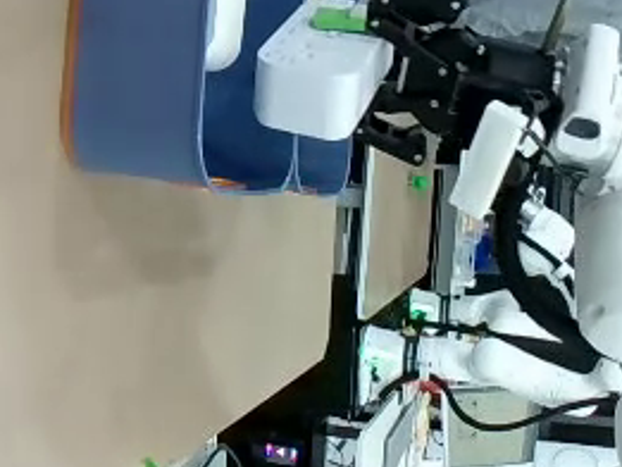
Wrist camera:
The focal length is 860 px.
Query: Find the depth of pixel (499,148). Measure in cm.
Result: Its depth is about 49.7 cm.
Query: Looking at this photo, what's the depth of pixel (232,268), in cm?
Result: It's 83.9 cm away.
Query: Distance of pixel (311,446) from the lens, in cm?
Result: About 182.6 cm from the camera.
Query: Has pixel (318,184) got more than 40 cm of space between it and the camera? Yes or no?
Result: Yes.
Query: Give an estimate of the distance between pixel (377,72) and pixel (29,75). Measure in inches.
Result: 8.6 in
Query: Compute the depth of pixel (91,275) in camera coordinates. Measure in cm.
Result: It's roughly 56.8 cm from the lens.
